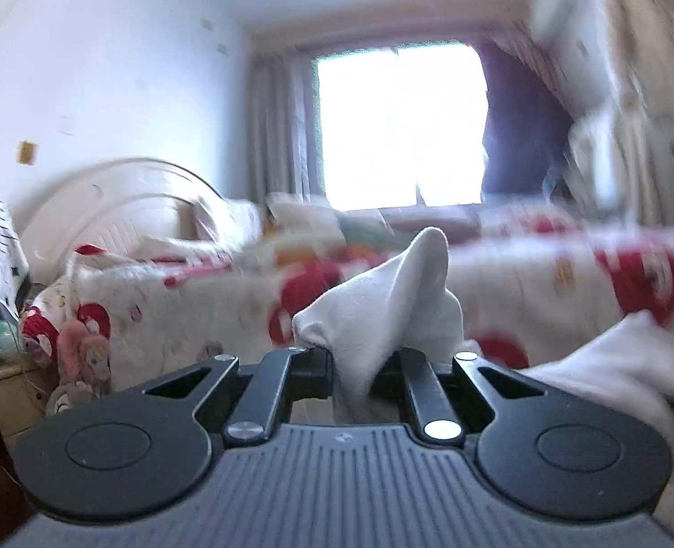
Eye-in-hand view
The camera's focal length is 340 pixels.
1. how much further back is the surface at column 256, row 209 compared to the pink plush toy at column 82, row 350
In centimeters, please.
159.7
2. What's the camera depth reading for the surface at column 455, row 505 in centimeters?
4.2
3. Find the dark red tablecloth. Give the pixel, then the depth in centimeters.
no dark red tablecloth visible
